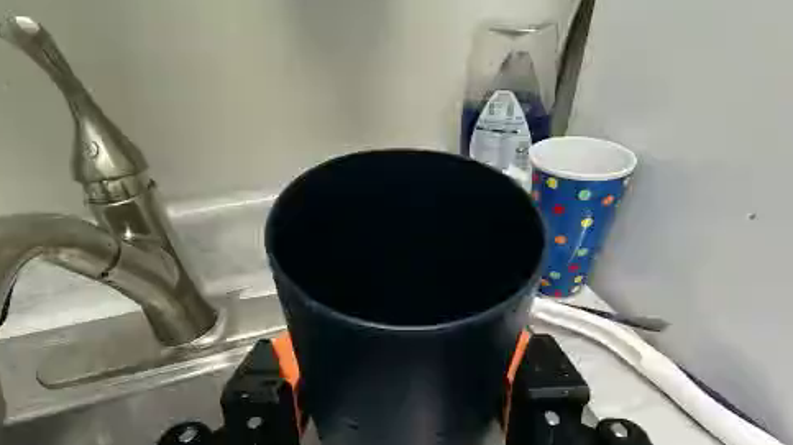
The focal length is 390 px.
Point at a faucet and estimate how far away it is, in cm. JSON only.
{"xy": [73, 250], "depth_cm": 21.0}
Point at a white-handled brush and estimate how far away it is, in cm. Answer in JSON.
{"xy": [682, 389], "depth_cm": 29.5}
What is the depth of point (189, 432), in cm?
12.0
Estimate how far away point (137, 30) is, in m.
0.32
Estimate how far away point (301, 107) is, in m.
0.40
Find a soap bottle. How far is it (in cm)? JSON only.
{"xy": [501, 127], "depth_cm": 38.0}
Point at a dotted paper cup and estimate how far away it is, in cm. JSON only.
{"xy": [578, 212], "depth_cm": 33.4}
